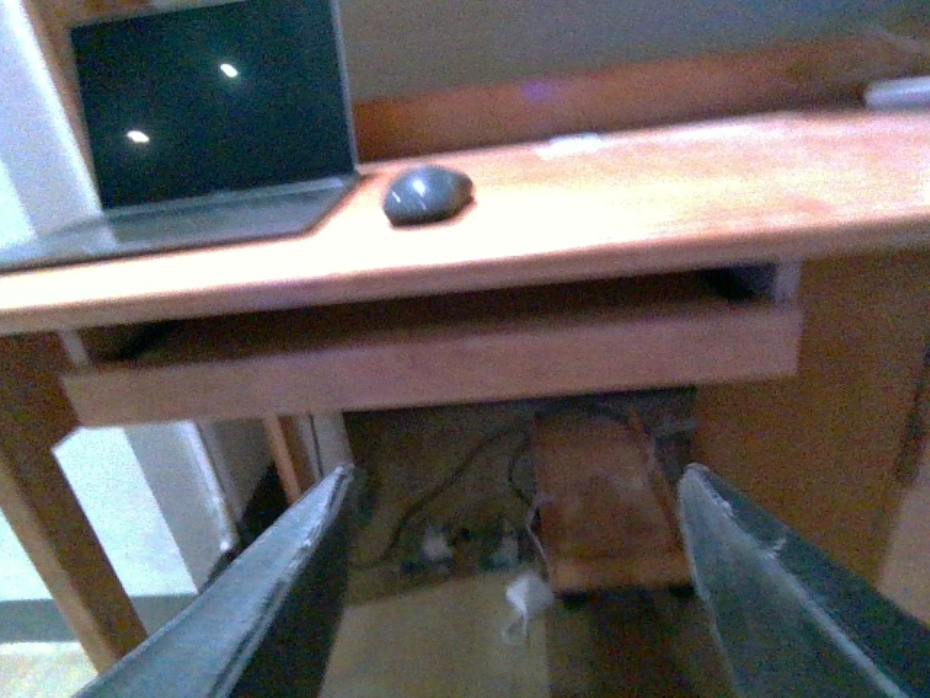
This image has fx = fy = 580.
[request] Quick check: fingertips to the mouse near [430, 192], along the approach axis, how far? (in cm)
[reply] 37.7 cm
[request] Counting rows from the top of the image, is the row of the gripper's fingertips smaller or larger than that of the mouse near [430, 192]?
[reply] larger
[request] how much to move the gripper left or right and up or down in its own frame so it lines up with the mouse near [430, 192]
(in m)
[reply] left: 0.036 m, down: 0.046 m
